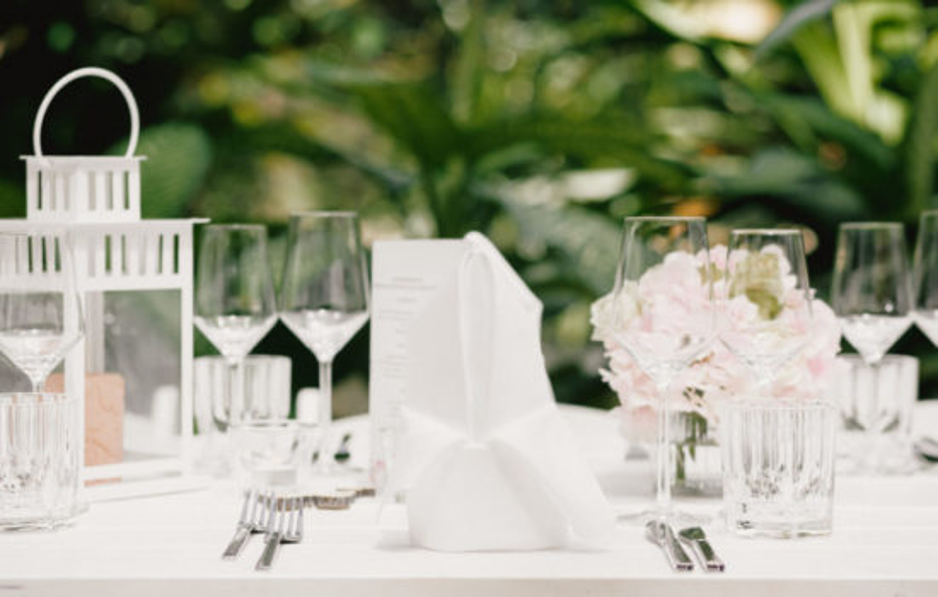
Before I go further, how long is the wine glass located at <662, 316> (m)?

0.23

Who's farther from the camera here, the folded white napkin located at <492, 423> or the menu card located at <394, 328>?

menu card

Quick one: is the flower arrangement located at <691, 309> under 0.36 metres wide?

Yep.

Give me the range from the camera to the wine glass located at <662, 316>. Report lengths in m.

1.43

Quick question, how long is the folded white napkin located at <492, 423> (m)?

0.23

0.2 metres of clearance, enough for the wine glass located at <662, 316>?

Yep.

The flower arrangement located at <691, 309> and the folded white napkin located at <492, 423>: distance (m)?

0.17

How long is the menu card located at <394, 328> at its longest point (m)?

0.21

